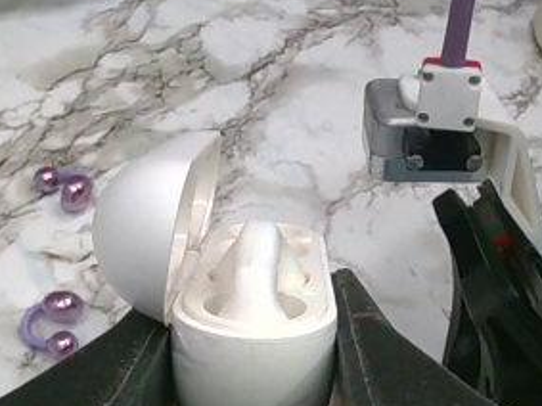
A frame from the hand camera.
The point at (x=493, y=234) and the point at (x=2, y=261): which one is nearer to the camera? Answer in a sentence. It's the point at (x=493, y=234).
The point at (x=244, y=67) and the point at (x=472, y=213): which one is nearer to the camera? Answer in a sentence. It's the point at (x=472, y=213).
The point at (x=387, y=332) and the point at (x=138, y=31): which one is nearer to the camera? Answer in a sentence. It's the point at (x=387, y=332).
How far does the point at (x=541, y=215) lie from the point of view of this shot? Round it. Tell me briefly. About 0.26 metres.
